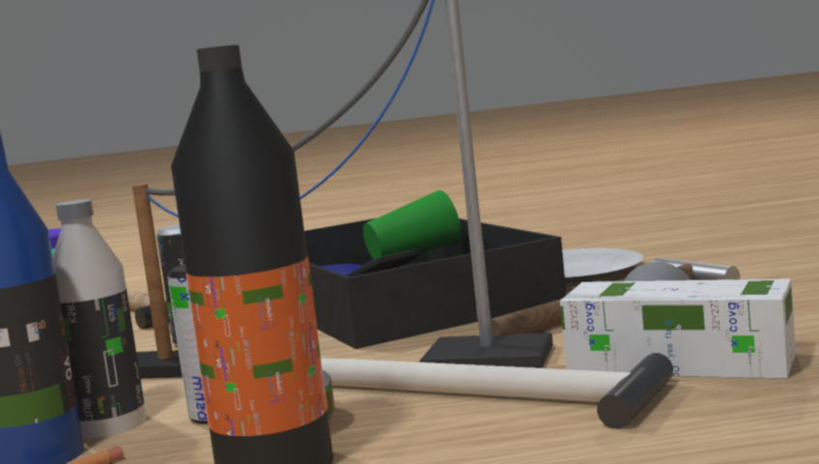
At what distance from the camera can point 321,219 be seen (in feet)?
7.01

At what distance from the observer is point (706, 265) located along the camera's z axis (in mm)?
1210

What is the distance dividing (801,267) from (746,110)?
253.3cm

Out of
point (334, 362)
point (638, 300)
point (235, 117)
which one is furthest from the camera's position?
point (334, 362)

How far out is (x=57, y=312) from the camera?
2.844 feet

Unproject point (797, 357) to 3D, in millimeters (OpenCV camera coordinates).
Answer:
(333, 108, 928)

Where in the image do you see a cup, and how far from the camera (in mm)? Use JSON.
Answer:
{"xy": [414, 226], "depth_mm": 1349}

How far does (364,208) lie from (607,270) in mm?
958

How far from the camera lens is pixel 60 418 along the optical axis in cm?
86.3

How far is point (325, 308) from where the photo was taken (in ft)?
3.88

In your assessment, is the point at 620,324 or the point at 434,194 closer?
the point at 620,324

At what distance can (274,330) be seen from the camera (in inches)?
29.61

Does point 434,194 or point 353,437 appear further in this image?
point 434,194

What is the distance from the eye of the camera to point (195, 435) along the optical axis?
901 millimetres

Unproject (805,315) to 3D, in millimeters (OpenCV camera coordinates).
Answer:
(387, 82, 1055)

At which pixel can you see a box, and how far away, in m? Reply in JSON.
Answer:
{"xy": [682, 327], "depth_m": 0.902}

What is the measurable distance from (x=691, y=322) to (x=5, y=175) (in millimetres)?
567

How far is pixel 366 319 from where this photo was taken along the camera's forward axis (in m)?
1.12

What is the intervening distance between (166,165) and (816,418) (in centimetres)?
362.4
